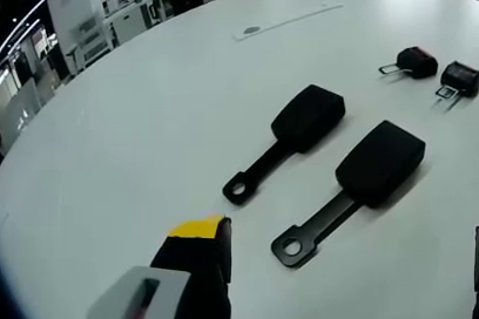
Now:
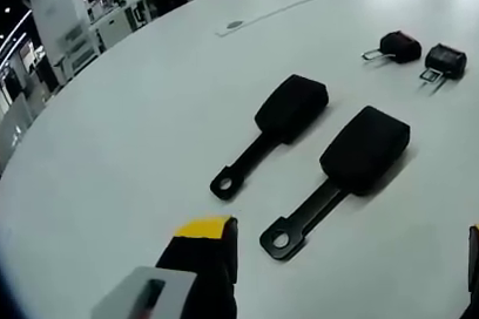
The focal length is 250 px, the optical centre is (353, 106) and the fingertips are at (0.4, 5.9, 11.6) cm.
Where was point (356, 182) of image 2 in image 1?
[370, 195]
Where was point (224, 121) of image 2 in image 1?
[239, 126]
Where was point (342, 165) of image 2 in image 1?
[357, 178]
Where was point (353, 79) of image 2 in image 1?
[369, 92]
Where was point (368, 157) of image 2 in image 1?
[383, 171]
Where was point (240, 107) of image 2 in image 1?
[254, 111]
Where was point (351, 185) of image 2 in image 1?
[365, 198]
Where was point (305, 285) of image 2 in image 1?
[315, 292]
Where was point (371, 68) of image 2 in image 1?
[387, 82]
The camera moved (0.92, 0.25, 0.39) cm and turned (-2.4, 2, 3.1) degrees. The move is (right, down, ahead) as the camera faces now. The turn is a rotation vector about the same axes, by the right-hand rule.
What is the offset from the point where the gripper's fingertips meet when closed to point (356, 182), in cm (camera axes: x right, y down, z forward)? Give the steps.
In image 1: (370, 195)
Lens distortion: too large to triangulate
Depth ≈ 19.9 cm
Right of the camera ≈ 0.2 cm
Down from the camera ≈ 6.3 cm
From the fingertips = (right, down, depth) - fingertips = (0.2, 6.3, 19.9) - (0.4, 5.9, 11.6) = (-0.2, 0.4, 8.3) cm
Would the fingertips close on that exact spot? no
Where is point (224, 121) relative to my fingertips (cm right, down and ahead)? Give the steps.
In image 1: (239, 126)
Lens distortion: too large to triangulate
Depth ≈ 28.8 cm
Right of the camera ≈ -16.4 cm
Down from the camera ≈ 2.0 cm
From the fingertips = (right, down, depth) - fingertips = (-16.4, 2.0, 28.8) - (0.4, 5.9, 11.6) = (-16.8, -3.9, 17.2) cm
Would the fingertips close on that exact spot? no
